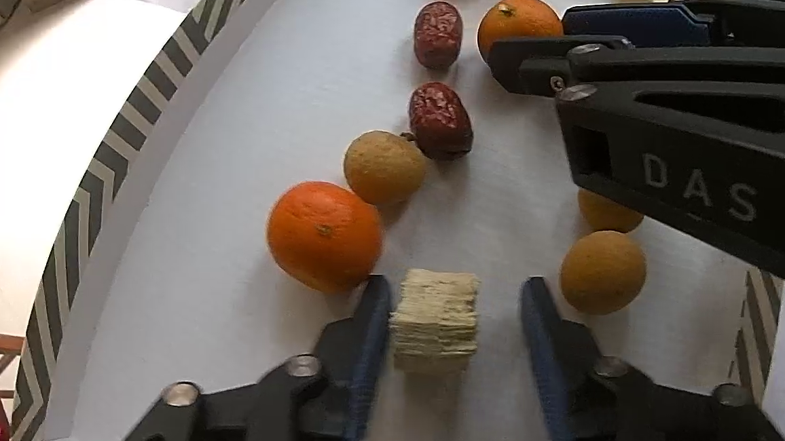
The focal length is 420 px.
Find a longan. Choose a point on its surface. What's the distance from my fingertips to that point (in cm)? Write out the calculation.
Where the fingertips would meet: at (452, 299), depth ≈ 13.1 cm
Longan: at (385, 166), depth ≈ 12.3 cm
Forward = object depth - fingertip depth = 12.3 - 13.1 = -0.8 cm
Right of the fingertips ≈ -2.0 cm
Down from the fingertips ≈ -4.2 cm
Straight-line distance = sqrt(forward^2 + right^2 + down^2) = sqrt((-0.8)^2 + (-2.0)^2 + (-4.2)^2) = 4.7 cm
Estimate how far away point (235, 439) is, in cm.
6.6
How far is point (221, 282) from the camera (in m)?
0.125
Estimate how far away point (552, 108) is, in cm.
15.7
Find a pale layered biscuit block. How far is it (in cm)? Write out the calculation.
Location: (436, 321)
Opposite edges: (391, 321), (477, 325)
Size in pixels = sqrt((477 - 391)^2 + (325 - 321)^2) = 86 px
Real size ≈ 2.1 cm
Depth = focal length * real size / size in pixels = 420 * 2.1 / 86 = 10.3 cm
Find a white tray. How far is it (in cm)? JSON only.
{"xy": [140, 127], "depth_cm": 11.6}
